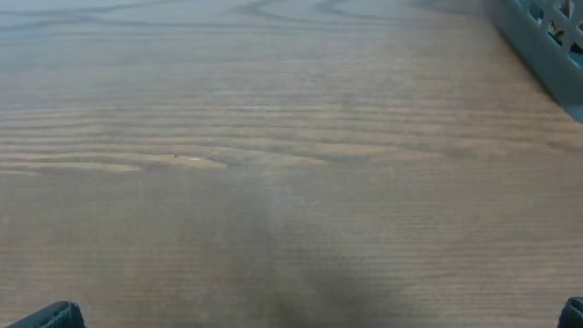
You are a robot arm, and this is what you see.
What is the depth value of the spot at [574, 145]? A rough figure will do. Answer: 32 cm
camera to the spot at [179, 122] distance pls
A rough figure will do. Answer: 36 cm
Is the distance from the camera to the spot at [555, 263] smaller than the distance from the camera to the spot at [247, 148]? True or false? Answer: true
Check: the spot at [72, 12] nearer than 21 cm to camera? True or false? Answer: false
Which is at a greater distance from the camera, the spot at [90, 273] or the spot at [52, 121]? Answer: the spot at [52, 121]
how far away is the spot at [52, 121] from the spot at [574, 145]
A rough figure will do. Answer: 41 cm
